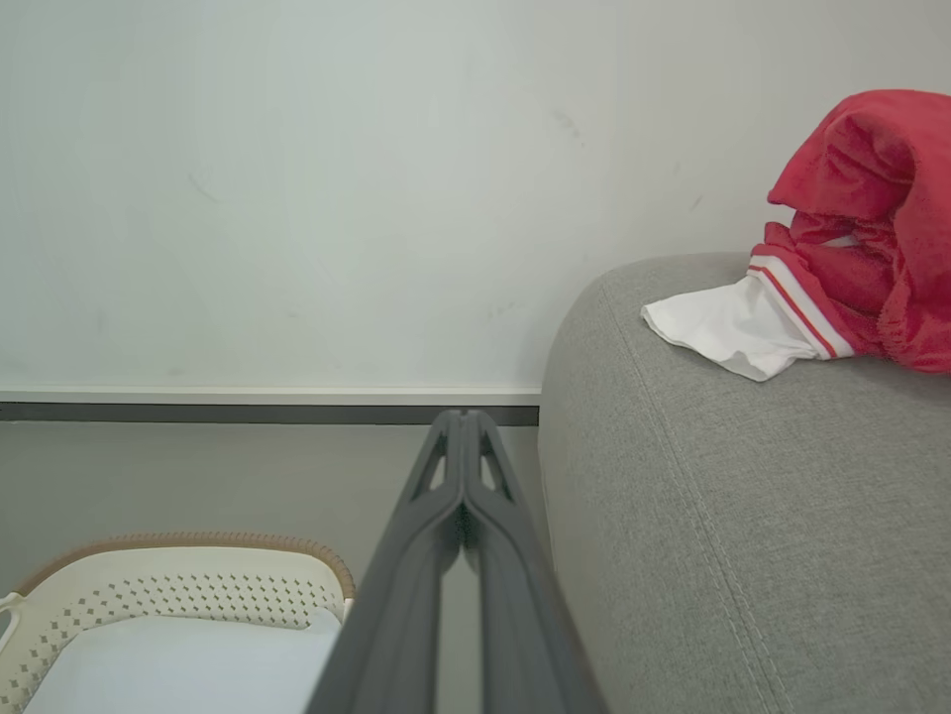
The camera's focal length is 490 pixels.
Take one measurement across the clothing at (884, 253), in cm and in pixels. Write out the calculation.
True span ≈ 15.3 cm
Edge pixels: (873, 356), (904, 90)
Span in pixels = √((904 - 873)² + (356 - 90)²) = 268 px
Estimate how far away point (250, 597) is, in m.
0.48
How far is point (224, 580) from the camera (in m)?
0.47
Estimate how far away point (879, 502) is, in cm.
21.8
